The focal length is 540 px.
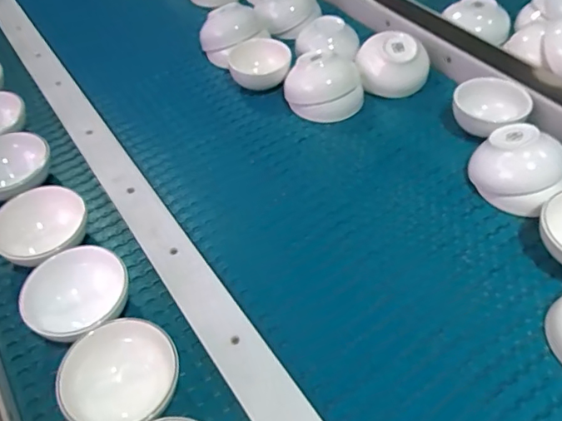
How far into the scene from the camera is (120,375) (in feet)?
1.763

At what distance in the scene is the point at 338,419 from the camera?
0.520 m

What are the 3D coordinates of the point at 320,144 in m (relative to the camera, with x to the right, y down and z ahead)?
(0.056, -0.096, 0.782)

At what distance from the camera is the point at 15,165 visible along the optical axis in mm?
733

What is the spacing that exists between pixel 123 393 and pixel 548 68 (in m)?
0.734

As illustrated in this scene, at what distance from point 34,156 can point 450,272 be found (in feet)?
1.857

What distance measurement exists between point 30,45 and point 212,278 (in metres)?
0.642

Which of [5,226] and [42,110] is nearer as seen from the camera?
[5,226]

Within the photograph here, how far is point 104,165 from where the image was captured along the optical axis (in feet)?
2.521

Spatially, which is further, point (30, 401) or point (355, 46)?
point (355, 46)

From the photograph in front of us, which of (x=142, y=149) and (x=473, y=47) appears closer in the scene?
(x=142, y=149)

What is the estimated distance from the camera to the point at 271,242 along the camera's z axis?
0.663m

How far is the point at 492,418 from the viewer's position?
522mm

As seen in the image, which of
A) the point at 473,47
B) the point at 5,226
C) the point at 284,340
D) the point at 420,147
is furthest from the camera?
the point at 473,47

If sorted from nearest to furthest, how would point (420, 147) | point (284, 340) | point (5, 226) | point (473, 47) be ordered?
point (284, 340) < point (5, 226) < point (420, 147) < point (473, 47)

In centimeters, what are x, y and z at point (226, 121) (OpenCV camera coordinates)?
(-8.3, -13.6, 82.2)

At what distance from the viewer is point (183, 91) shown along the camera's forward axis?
0.879 metres

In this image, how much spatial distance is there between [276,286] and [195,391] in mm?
150

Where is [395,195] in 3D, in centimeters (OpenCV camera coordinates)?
(14.8, -2.0, 71.0)

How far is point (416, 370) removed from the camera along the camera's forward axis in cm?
55.2

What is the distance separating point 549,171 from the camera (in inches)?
25.91

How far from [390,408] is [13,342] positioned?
0.409m

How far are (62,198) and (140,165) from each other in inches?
5.36
